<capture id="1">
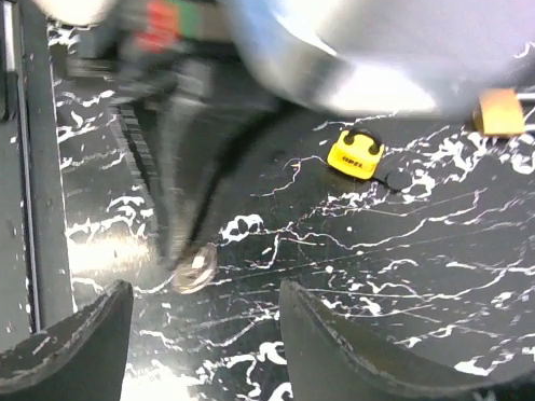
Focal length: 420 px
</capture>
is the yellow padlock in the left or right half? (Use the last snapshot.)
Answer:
Right.
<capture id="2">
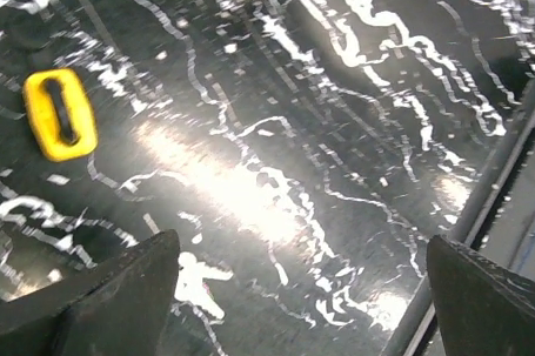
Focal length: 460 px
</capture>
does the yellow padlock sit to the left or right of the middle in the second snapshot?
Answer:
Left.
